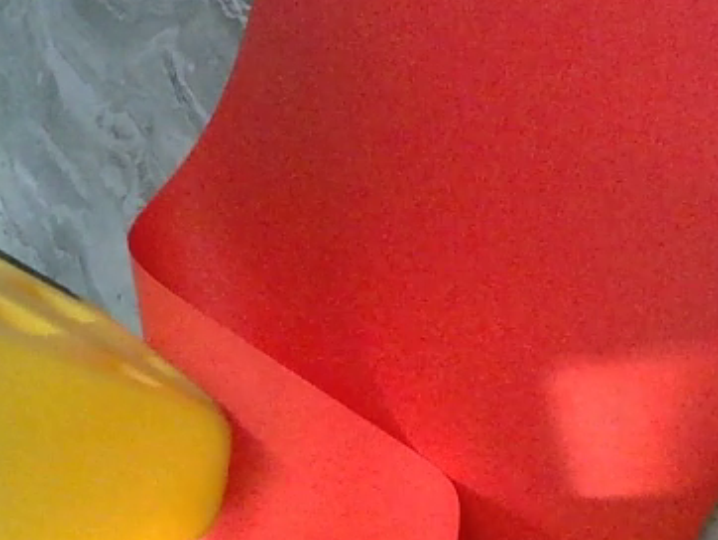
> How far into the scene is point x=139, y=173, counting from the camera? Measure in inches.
roughly 5.9in
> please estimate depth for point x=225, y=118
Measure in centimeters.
roughly 13.0cm
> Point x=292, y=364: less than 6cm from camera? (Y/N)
N
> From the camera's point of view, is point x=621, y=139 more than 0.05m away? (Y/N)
Y
